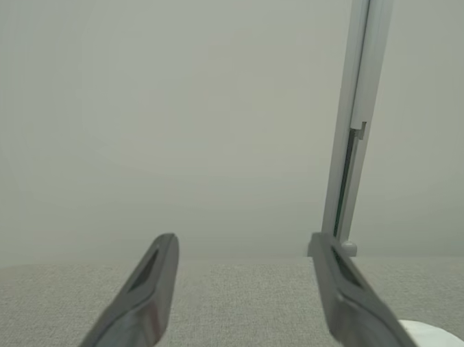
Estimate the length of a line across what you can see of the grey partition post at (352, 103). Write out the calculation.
True size ≈ 6.7 cm
Edge pixels: (339, 102), (373, 106)
Size in pixels = √((373 - 339)² + (106 - 102)²) = 34 px
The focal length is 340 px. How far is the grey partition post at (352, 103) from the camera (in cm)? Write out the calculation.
Distance = focal length · true size / size in pixels = 340 · 6.7 / 34 = 67.0 cm
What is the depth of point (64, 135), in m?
0.65
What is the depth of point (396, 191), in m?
0.72
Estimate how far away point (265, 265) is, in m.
0.43
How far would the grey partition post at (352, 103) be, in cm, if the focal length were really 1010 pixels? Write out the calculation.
Distance = focal length · true size / size in pixels = 1010 · 6.7 / 34 = 199.0 cm
